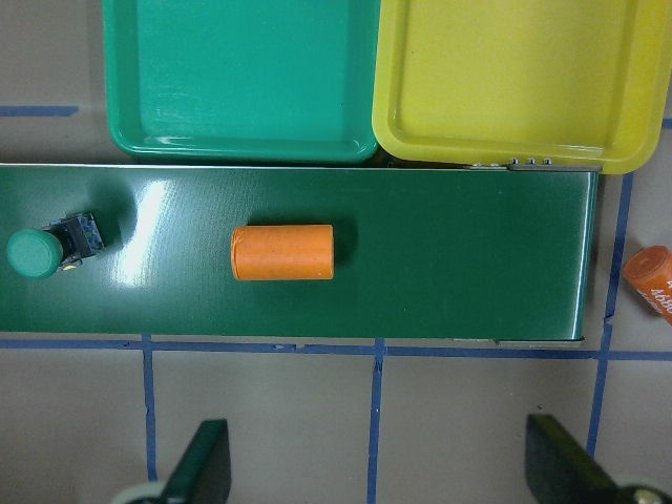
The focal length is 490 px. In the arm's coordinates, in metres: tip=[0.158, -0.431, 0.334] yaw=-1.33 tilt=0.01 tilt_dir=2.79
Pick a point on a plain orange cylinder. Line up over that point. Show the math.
Plain orange cylinder: at (267, 252)
Where the gripper would land: (355, 280)
Offset right in the picture ≈ -0.071 m
Offset up in the picture ≈ 0.031 m
Picture right, in the arm's axes = (cos(yaw), sin(yaw)) = (cos(-1.33), sin(-1.33)) = (0.238, -0.971)
Picture up, in the arm's axes = (-sin(yaw), cos(yaw)) = (0.971, 0.238)
Move = offset right × picture right + offset up × picture up = -0.071 × (0.238, -0.971) + 0.031 × (0.971, 0.238) = (0.013, 0.076) m
New position = tip + move = (0.158, -0.431) + (0.013, 0.076) = (0.171, -0.355) m
Length of the move = √(0.013² + 0.076²) = 0.077 m
Lined up before moving (within 0.02 m)? 0.077 ≥ 0.02, so no
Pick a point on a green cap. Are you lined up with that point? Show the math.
Green cap: at (34, 249)
Where the gripper would land: (355, 280)
Offset right in the picture ≈ -0.247 m
Offset up in the picture ≈ 0.038 m
Picture right, in the arm's axes = (cos(yaw), sin(yaw)) = (cos(-1.33), sin(-1.33)) = (0.238, -0.971)
Picture up, in the arm's axes = (-sin(yaw), cos(yaw)) = (0.971, 0.238)
Move = offset right × picture right + offset up × picture up = -0.247 × (0.238, -0.971) + 0.038 × (0.971, 0.238) = (-0.022, 0.249) m
New position = tip + move = (0.158, -0.431) + (-0.022, 0.249) = (0.136, -0.182) m
Length of the move = √((-0.022)² + 0.249²) = 0.250 m
Lined up (within 0.02 m)? 0.250 ≥ 0.02, so no
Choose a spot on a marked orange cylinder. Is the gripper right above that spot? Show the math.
Marked orange cylinder: at (647, 272)
Where the gripper would land: (355, 280)
Offset right in the picture ≈ 0.283 m
Offset up in the picture ≈ -0.006 m
Picture right, in the arm's axes = (cos(yaw), sin(yaw)) = (cos(-1.33), sin(-1.33)) = (0.238, -0.971)
Picture up, in the arm's axes = (-sin(yaw), cos(yaw)) = (0.971, 0.238)
Move = offset right × picture right + offset up × picture up = 0.283 × (0.238, -0.971) + (-0.006) × (0.971, 0.238) = (0.062, -0.276) m
New position = tip + move = (0.158, -0.431) + (0.062, -0.276) = (0.220, -0.707) m
Length of the move = √(0.062² + (-0.276)²) = 0.283 m
Lined up (within 0.02 m)? 0.283 ≥ 0.02, so no
